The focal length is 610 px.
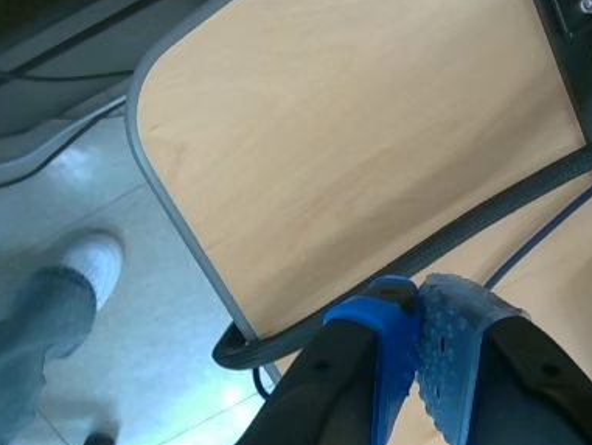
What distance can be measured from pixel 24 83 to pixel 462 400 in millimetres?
625

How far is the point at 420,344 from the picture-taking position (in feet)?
0.411

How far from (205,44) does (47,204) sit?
0.846m

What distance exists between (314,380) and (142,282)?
3.536 ft

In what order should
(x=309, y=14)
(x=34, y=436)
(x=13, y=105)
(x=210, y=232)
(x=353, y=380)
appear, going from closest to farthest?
(x=353, y=380)
(x=309, y=14)
(x=210, y=232)
(x=13, y=105)
(x=34, y=436)

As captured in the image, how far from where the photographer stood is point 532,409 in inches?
3.20

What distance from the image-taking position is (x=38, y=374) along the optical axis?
2.923 ft

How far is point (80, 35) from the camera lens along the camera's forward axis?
579mm

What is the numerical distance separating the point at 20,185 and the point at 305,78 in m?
0.881

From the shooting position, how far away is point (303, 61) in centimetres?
35.3

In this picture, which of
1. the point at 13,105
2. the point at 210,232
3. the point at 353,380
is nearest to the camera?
the point at 353,380

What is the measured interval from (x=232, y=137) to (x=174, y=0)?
313 mm

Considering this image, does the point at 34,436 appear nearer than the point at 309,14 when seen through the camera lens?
No

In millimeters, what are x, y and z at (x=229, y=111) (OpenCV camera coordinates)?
(-37, -62, 359)

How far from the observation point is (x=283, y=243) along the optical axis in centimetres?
37.5

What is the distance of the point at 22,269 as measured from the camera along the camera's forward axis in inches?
44.53

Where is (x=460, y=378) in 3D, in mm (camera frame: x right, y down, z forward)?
(29, 28, 105)

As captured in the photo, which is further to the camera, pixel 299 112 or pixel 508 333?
pixel 299 112

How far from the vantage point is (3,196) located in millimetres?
1103

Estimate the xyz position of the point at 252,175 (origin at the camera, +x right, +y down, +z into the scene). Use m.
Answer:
(-0.025, -0.027, 0.367)

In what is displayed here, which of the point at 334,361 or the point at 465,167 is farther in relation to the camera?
the point at 465,167

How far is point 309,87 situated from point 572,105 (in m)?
0.156

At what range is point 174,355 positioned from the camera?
3.776 feet
